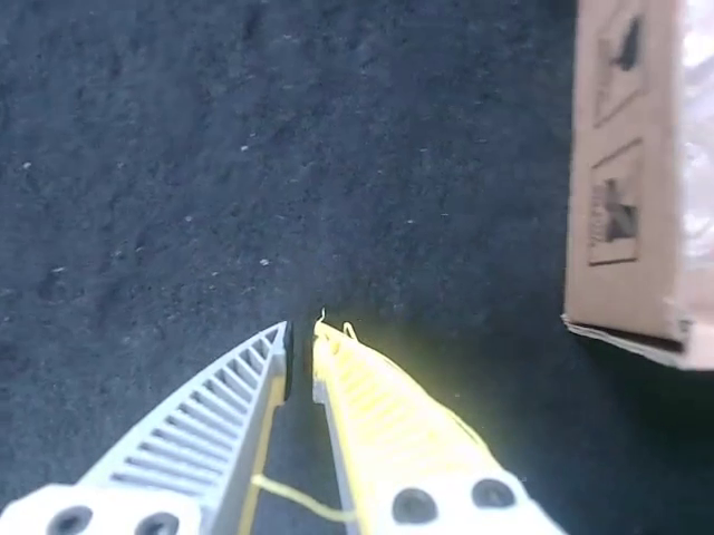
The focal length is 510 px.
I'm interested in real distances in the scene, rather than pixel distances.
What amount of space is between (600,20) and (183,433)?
123mm

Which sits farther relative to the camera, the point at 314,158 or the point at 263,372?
the point at 314,158

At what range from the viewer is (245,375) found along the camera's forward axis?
4.28 inches

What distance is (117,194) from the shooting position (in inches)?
5.56

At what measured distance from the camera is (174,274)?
14.0 cm

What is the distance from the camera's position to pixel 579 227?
12.3 cm

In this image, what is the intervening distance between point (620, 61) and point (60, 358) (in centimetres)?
15.5

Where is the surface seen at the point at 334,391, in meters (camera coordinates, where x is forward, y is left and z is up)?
(0.102, 0.002, -0.027)

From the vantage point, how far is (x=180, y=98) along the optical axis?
5.55 inches

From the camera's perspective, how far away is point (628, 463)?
0.13 m

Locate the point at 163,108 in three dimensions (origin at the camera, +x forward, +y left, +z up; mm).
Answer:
(141, 50, 42)

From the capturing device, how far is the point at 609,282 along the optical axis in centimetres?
10.4

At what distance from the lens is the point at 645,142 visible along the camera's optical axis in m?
0.09

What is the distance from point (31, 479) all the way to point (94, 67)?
0.382 ft

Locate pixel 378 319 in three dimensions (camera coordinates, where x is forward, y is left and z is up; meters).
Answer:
(0.134, -0.009, -0.016)

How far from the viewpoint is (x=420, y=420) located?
0.299 feet

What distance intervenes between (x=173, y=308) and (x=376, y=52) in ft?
0.29

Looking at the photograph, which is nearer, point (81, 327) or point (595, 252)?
point (595, 252)

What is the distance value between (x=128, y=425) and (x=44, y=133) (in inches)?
3.36

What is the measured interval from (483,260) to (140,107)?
103mm
